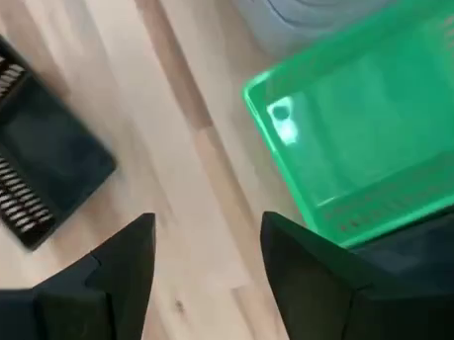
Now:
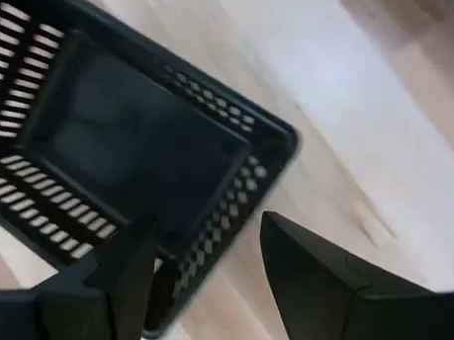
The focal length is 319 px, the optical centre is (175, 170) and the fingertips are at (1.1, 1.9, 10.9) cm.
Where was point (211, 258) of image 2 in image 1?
[74, 208]
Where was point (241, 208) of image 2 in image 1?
[93, 188]
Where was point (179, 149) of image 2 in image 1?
[77, 156]
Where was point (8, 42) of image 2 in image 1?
out of view
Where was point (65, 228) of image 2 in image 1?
out of view
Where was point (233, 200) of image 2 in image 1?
[94, 188]
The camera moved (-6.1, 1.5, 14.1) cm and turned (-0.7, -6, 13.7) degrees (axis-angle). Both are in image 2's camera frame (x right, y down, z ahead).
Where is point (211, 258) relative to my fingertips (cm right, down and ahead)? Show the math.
Match in image 1: (74, 208)
Lens distortion: small
With the camera's turn undone = (74, 208) rotated by (0.7, 6, -13.7) degrees = (121, 221)
Parallax in x = 121 - 211 = -90 px
Pixels from centre = 121 - 175 = -54 px
Depth = (focal length * move right - pixels from centre * move ahead) / parallax = (319 * (-6.1) - (-54) * 14.1) / (-90) = (-1945.9 - (-761.4)) / (-90) = -1184.5 / (-90) = 13.2 cm
Right of the camera = (x - centre x) * depth / focal length = (211 - 175) * 13.2 / 319 = 1.5 cm
Down from the camera = (y - centre y) * depth / focal length = (258 - 170) * 13.2 / 319 = 3.6 cm
From the fingertips = (right, down, depth) - fingertips = (1.5, 3.6, 13.2) - (1.1, 1.9, 10.9) = (0.4, 1.7, 2.3) cm
Between the fingers? no
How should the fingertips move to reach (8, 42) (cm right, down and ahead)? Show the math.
Match in image 1: out of view, so can't triangulate
Depth by eye ~ 17.0 cm
Right of the camera = (x - centre x) * depth / focal length = (8 - 175) * 17.0 / 319 = -8.9 cm
Down from the camera = (y - centre y) * depth / focal length = (42 - 170) * 17.0 / 319 = -6.8 cm
From the fingertips = (right, down, depth) - fingertips = (-8.9, -6.8, 17.0) - (1.1, 1.9, 10.9) = (-10.0, -8.7, 6.1) cm
Between the fingers? no
